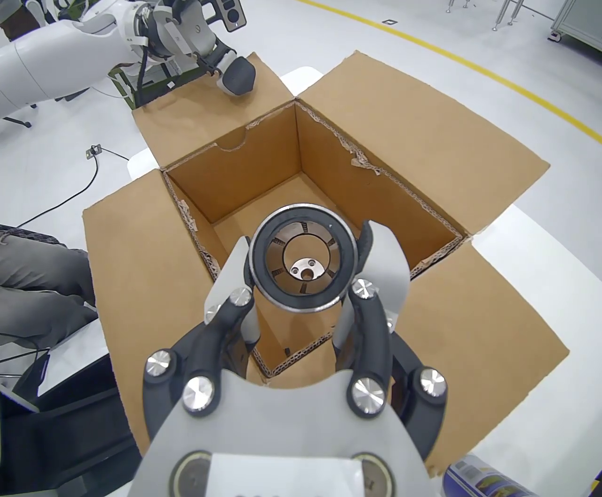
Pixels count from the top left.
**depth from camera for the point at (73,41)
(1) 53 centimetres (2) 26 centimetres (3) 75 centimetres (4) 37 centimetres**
(2) 26 centimetres

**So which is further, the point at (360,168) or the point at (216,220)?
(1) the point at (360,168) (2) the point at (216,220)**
(2) the point at (216,220)

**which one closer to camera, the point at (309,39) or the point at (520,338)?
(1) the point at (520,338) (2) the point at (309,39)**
(1) the point at (520,338)

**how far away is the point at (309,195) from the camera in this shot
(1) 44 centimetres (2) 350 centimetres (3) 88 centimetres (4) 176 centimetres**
(1) 44 centimetres

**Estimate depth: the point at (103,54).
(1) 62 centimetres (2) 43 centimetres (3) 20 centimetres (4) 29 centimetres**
(4) 29 centimetres

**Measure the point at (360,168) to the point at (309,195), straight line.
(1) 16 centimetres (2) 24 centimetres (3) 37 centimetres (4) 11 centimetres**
(1) 16 centimetres

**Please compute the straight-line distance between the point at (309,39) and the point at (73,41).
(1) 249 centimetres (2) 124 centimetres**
(1) 249 centimetres

